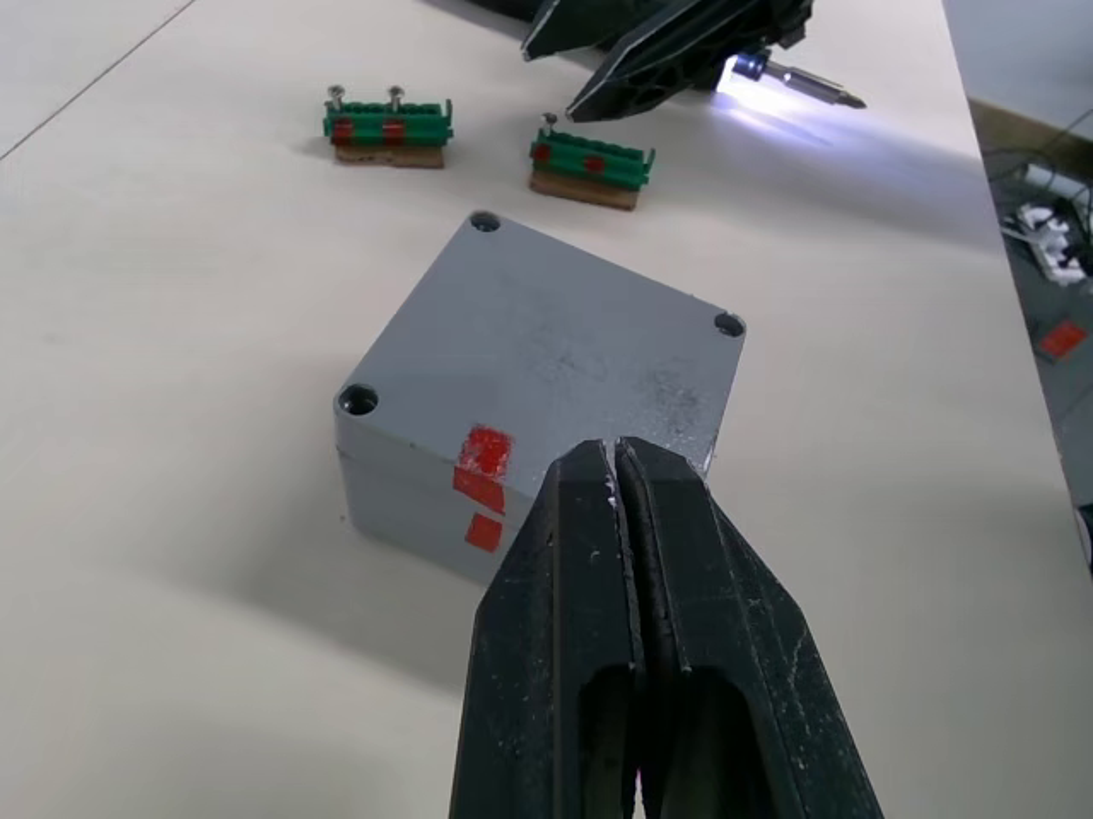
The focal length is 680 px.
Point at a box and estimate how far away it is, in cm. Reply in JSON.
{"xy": [410, 485], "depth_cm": 14.6}
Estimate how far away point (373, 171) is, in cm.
25.6
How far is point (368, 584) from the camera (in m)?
0.163
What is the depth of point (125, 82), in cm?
26.2
